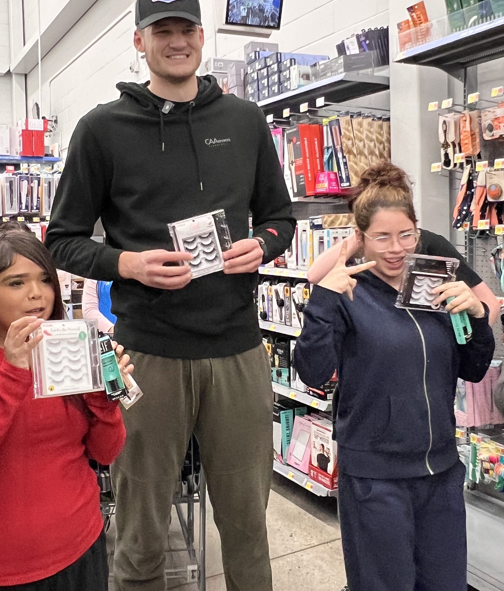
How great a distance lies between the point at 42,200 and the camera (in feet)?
21.5

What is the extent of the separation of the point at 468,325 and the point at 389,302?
202mm

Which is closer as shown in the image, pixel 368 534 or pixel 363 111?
pixel 368 534

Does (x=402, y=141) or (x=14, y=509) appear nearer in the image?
(x=14, y=509)

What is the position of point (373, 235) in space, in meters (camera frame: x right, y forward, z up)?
(0.31, 1.68, 0.15)

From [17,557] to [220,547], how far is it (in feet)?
5.83

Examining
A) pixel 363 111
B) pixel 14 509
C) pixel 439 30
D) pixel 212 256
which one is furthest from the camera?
pixel 363 111

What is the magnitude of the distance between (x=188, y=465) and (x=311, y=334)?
1.24 m

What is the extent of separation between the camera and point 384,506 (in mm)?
1610

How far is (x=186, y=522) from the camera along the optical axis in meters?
3.08

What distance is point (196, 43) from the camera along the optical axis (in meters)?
1.73

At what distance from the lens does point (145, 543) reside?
5.91 ft

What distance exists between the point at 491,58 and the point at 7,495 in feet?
9.10

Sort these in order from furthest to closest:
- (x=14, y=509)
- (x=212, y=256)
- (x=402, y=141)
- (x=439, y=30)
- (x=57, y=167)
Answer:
1. (x=57, y=167)
2. (x=402, y=141)
3. (x=439, y=30)
4. (x=212, y=256)
5. (x=14, y=509)

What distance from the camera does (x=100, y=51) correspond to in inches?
325

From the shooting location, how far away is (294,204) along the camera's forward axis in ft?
14.6

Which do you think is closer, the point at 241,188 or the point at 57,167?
the point at 241,188

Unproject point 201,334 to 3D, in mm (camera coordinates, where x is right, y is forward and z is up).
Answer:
(-134, 1742, -102)

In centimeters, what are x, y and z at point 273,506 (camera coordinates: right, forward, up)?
(12, 378, -121)

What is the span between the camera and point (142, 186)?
171 cm

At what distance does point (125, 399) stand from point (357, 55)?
8.65 ft

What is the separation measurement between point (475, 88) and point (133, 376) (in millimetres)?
2372

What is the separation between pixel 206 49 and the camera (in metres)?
6.13
